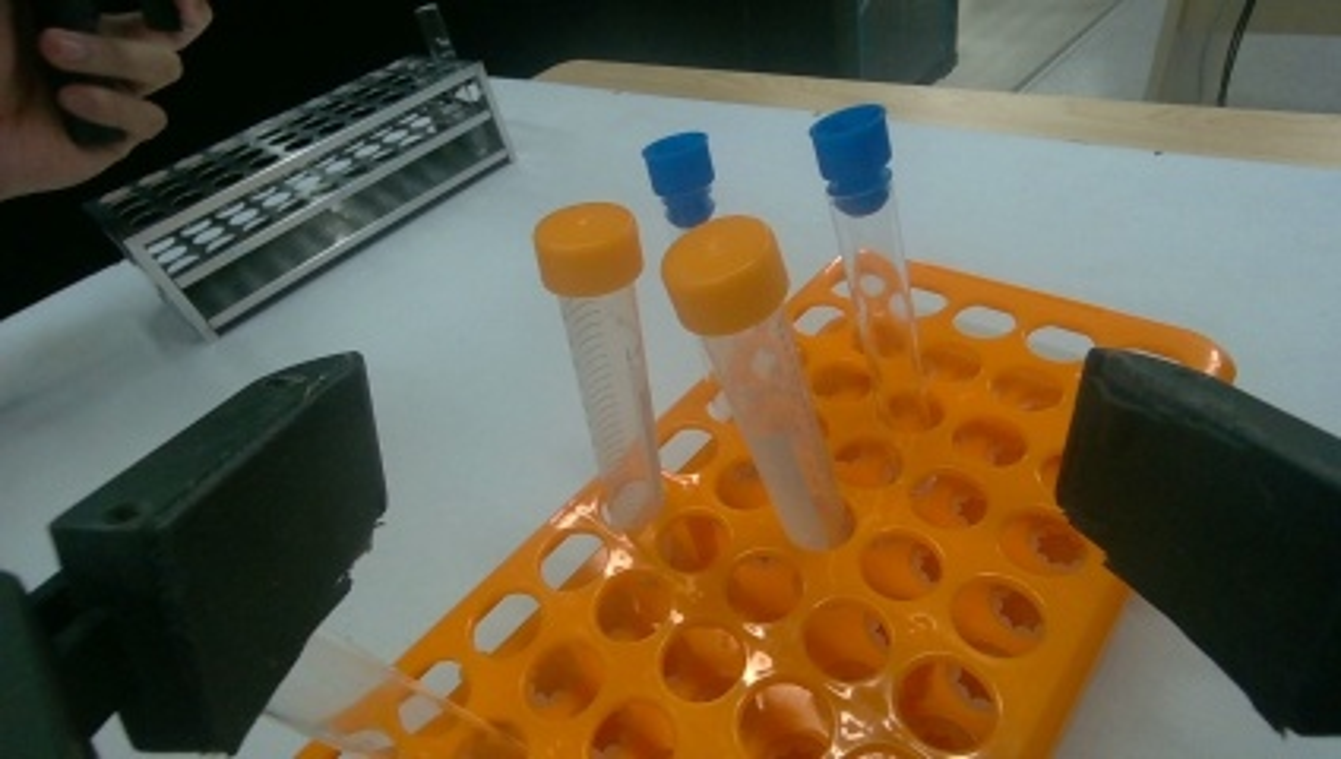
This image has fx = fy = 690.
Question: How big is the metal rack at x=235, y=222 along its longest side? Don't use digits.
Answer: Twenty-four centimetres.

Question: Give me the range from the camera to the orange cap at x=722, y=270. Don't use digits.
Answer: Eleven centimetres.

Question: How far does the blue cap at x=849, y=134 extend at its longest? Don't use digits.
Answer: Two centimetres.

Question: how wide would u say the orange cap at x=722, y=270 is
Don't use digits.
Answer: Two centimetres.

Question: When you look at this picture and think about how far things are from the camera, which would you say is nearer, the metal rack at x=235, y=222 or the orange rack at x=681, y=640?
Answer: The orange rack.

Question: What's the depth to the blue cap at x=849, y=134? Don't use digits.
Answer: Fourteen centimetres.

